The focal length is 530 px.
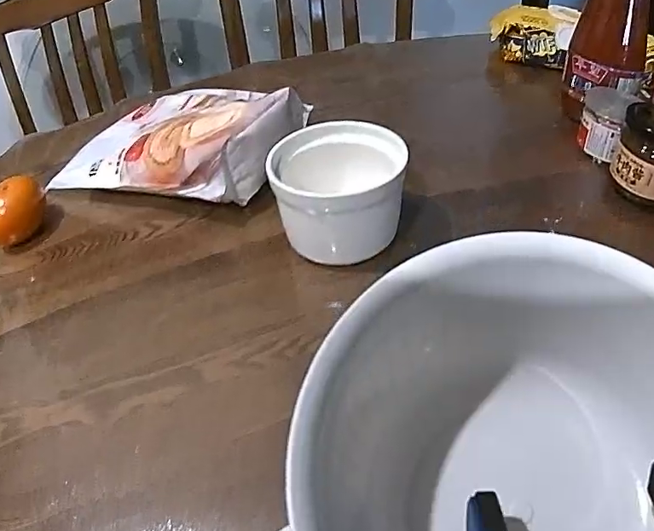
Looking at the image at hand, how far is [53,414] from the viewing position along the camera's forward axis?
27.6 centimetres

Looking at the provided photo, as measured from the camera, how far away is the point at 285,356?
0.938 ft

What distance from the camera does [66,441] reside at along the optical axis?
0.262 metres

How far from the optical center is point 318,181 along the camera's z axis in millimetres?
342

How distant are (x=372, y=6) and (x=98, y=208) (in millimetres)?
1187

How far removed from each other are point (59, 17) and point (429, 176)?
1.030 meters

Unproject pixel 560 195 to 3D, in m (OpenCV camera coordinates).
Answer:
(0.175, -0.059, 0.372)

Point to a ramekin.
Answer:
(339, 190)

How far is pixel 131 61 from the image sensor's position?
1.258 metres

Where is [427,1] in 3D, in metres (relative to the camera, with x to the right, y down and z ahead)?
(0.252, -0.783, 1.372)

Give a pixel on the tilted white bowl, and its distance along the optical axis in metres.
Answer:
(533, 432), 0.130 metres

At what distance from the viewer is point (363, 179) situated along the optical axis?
13.40 inches

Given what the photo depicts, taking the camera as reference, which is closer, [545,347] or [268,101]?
[545,347]

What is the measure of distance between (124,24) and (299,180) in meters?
1.159

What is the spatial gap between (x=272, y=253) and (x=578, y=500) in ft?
0.860

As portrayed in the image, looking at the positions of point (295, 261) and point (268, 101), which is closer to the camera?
point (295, 261)

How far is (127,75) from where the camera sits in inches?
50.00

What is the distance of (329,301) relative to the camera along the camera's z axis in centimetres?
31.3

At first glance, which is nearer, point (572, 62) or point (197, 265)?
point (197, 265)
